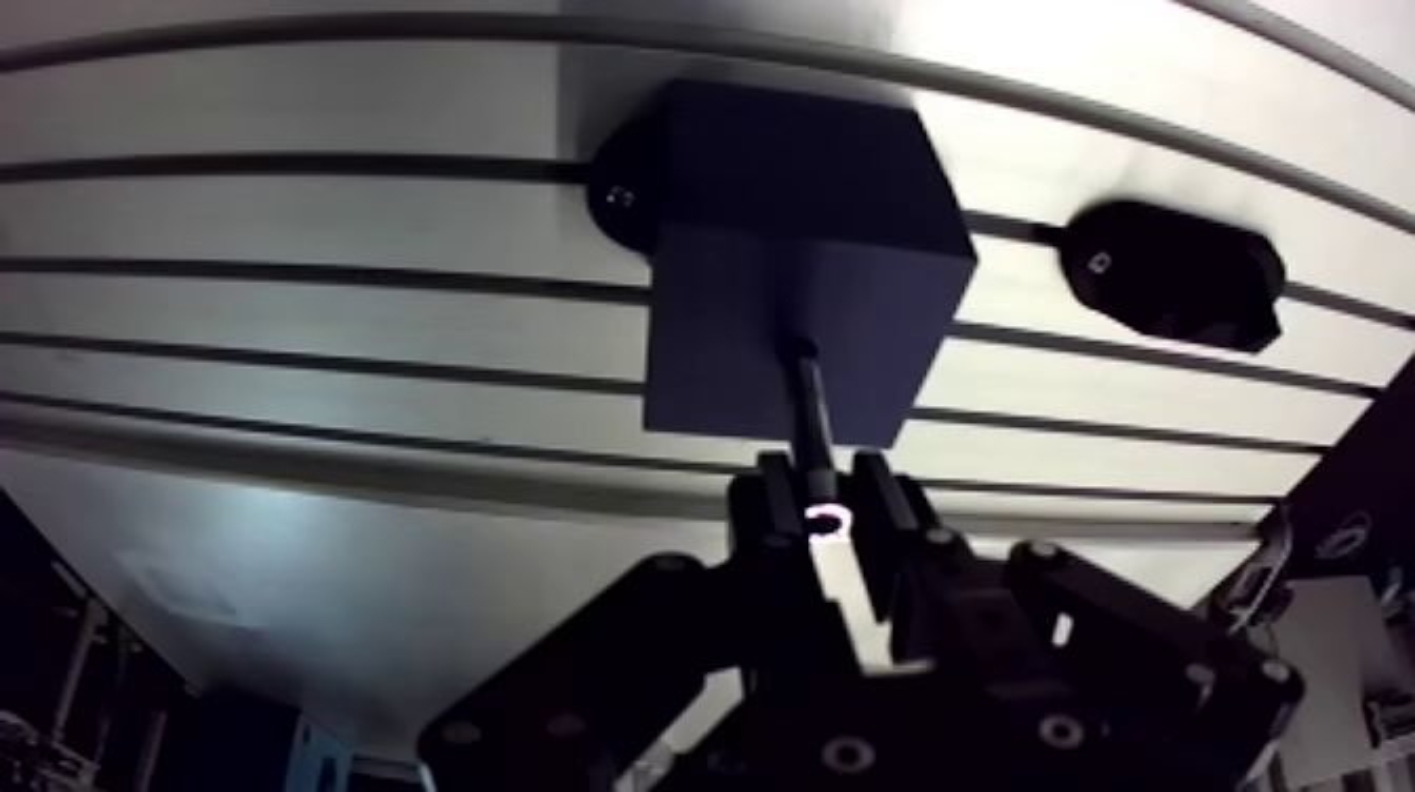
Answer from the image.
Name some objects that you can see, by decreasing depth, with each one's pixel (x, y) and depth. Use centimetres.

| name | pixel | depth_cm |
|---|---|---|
| black plastic mount | [1157, 270] | 23.7 |
| dark blue box | [832, 224] | 18.1 |

